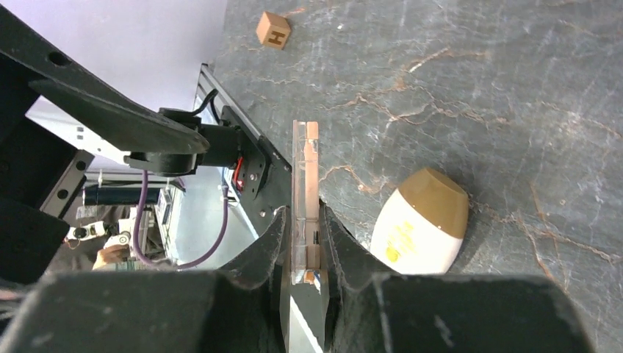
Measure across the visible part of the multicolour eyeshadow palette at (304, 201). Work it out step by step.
True size ≈ 1.1 cm
Opposite edges: (292, 201), (319, 201)
Apparent size = 319 − 292 = 27 px
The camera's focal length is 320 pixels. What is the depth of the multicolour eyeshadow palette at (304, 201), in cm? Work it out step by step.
Distance = focal length × true size ÷ apparent size = 320 × 1.1 ÷ 27 = 13.0 cm
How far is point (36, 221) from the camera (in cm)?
16.9
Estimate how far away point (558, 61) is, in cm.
16.6
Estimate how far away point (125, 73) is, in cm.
64.5
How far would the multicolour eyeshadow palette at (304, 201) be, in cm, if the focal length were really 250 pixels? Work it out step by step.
Distance = focal length × true size ÷ apparent size = 250 × 1.1 ÷ 27 = 10.2 cm
